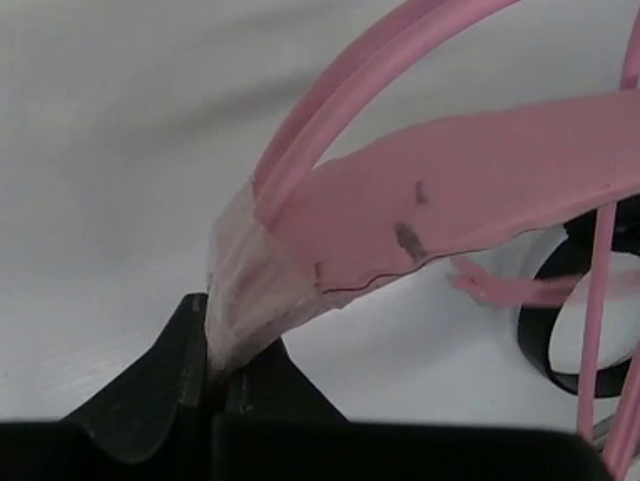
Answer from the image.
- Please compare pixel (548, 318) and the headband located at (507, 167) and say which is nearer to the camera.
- The headband located at (507, 167)
